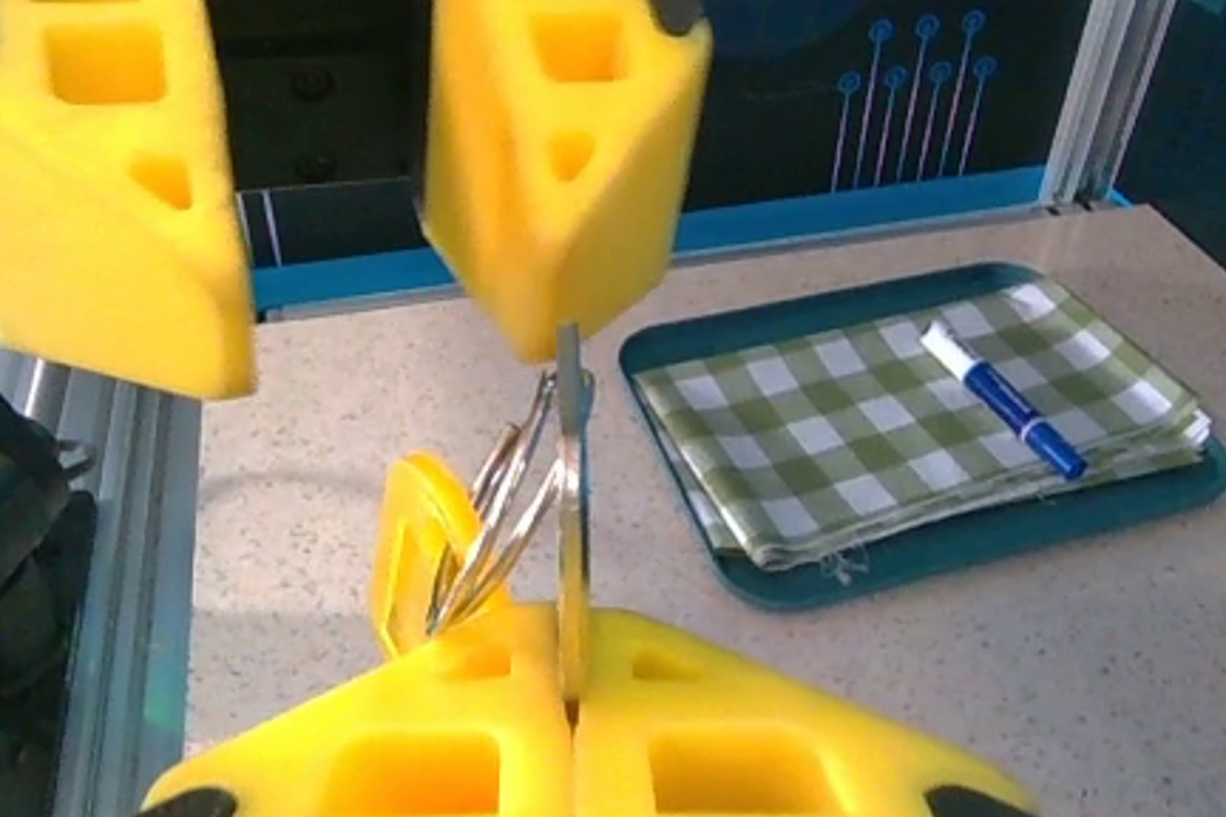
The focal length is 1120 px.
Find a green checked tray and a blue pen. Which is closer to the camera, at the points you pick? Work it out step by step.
Green checked tray: pixel (989, 534), depth ≈ 58.5 cm
Blue pen: pixel (974, 373), depth ≈ 66.6 cm
Comparison: 58.5 < 66.6
Closer to the camera: green checked tray
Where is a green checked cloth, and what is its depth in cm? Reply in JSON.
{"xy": [824, 443], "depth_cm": 63.5}
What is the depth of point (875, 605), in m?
0.557
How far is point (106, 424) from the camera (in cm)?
66.5
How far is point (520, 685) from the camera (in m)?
0.078
